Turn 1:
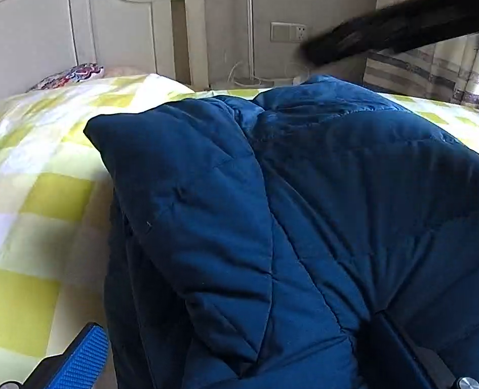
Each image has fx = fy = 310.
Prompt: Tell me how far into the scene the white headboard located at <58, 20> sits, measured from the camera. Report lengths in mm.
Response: The depth is 944 millimetres.

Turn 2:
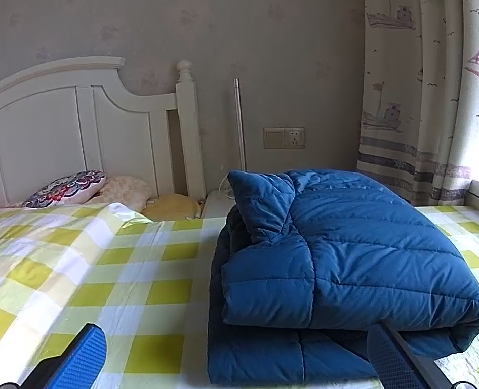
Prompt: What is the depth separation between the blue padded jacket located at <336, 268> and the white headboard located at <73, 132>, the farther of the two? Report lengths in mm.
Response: I'd say 999 millimetres.

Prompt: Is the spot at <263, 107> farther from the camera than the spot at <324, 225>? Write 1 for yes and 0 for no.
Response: 1

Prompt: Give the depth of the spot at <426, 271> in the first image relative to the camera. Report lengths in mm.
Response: About 108 millimetres.

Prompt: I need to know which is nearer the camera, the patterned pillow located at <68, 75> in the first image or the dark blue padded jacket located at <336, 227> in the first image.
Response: I'd say the dark blue padded jacket.

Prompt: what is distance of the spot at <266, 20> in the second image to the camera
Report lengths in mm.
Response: I'd estimate 1145 millimetres.

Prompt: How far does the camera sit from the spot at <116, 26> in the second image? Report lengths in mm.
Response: Close to 1132 millimetres.

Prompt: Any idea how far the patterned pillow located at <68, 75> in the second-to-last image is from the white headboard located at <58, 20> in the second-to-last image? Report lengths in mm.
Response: Best guess: 346 millimetres.

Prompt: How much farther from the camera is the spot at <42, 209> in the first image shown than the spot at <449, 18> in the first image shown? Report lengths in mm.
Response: The spot at <42, 209> in the first image shown is farther by 118 millimetres.

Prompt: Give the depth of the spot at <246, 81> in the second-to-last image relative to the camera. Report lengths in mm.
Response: That's 1179 millimetres.

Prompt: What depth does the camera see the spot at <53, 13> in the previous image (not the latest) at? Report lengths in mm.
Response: The camera is 921 millimetres from the spot at <53, 13> in the previous image (not the latest).

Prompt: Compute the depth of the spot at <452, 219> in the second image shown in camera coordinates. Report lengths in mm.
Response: The depth is 548 millimetres.

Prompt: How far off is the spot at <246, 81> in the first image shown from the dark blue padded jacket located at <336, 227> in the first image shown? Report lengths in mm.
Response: Somewhere around 1155 millimetres.

